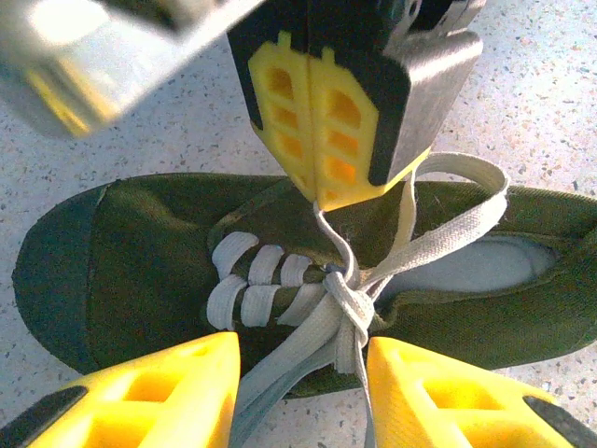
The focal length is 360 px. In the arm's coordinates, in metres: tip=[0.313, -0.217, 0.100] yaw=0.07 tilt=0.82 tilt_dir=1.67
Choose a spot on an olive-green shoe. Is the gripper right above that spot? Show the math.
Olive-green shoe: pixel (117, 275)
Where the gripper would land: (306, 356)
Gap right in the picture ≈ -0.081 m
Gap up in the picture ≈ 0.032 m
Picture right, in the arm's axes = (cos(yaw), sin(yaw)) = (cos(0.07), sin(0.07)) = (0.998, 0.070)
Picture up, in the arm's axes = (-sin(yaw), cos(yaw)) = (-0.070, 0.998)
Move = gap right × picture right + gap up × picture up = -0.081 × (0.998, 0.070) + 0.032 × (-0.070, 0.998) = (-0.083, 0.026) m
Goal = tip + move = (0.313, -0.217) + (-0.083, 0.026) = (0.230, -0.191) m
Distance to move = √((-0.083)² + 0.026²) = 0.087 m
Lined up (within 0.02 m)? 0.087 ≥ 0.02, so no
